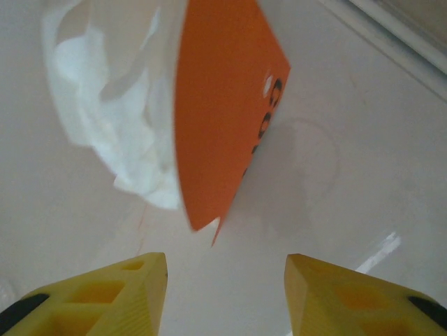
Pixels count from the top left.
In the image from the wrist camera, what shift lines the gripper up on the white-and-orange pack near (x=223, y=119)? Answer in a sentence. The planar move that aligns the end effector with the white-and-orange pack near (x=223, y=119) is 0.0 inches left and 1.6 inches up.
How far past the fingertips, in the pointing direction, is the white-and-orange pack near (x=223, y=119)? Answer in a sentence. Measured along the approach axis, the fingertips are short of the white-and-orange pack near (x=223, y=119) by 1.5 inches.
